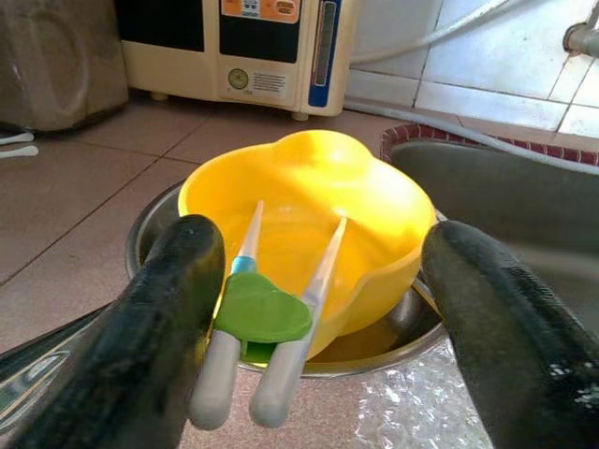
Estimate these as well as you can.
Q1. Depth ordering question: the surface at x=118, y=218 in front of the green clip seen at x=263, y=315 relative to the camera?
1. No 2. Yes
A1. 1

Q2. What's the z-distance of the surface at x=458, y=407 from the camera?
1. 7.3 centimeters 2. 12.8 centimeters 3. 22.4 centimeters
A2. 2

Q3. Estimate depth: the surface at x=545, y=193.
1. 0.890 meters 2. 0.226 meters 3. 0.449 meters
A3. 3

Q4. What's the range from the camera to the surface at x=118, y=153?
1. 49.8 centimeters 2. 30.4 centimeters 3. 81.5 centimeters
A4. 2

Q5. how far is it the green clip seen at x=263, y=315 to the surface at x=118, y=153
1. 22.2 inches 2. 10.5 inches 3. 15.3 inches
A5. 2

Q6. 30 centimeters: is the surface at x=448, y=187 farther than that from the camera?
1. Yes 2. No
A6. 1

